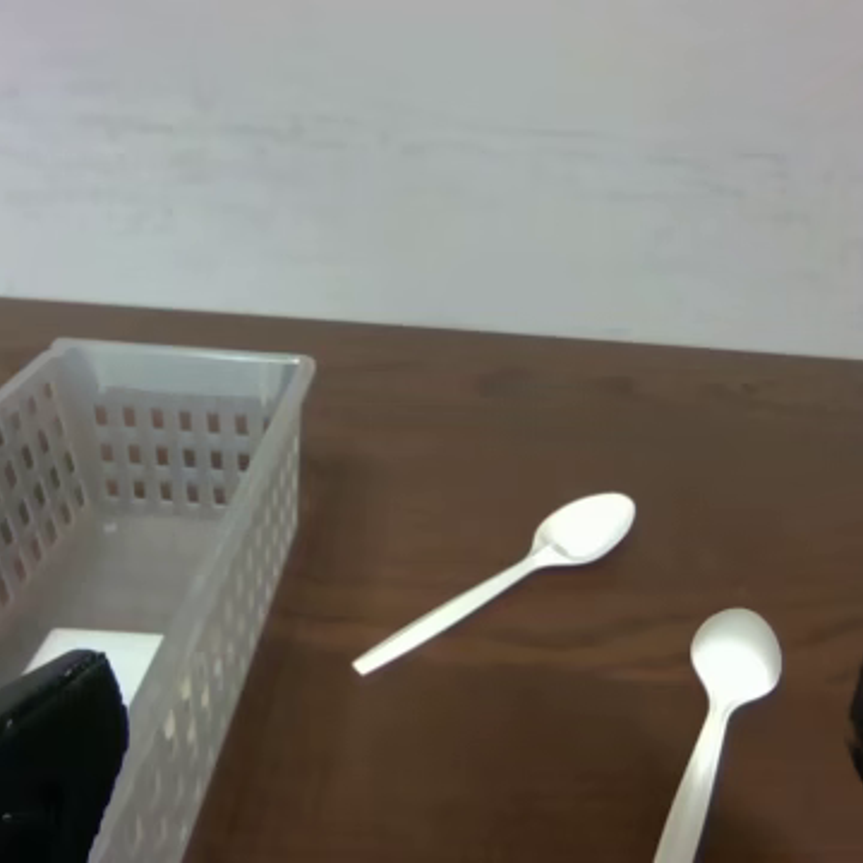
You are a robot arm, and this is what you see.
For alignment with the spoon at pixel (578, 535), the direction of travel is right.
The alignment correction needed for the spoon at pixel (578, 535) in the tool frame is 0.05 m to the right and 0.14 m down.
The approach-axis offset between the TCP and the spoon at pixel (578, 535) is 0.26 m.
